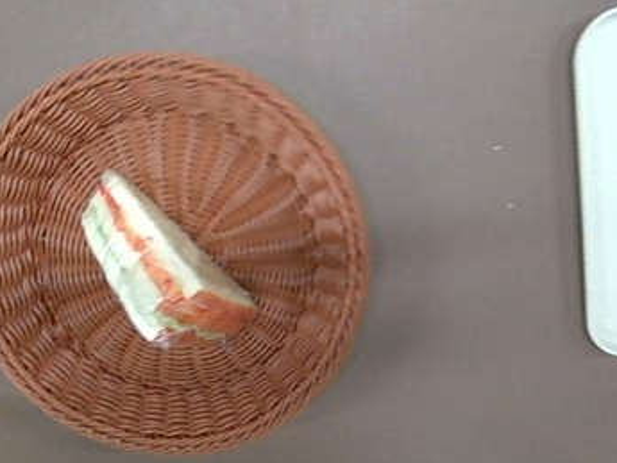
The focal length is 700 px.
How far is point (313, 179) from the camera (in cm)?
50.1
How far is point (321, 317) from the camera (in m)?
0.53
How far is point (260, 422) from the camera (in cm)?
52.6
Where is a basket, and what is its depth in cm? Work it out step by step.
Position in the image: (229, 158)
Endpoints: (165, 54), (165, 451)
Span in the image = 451 - 54 = 397 px
Real span ≈ 28.6 cm
Distance from the camera = focal length · real span / span in the image = 700 · 28.6 / 397 = 50.4 cm
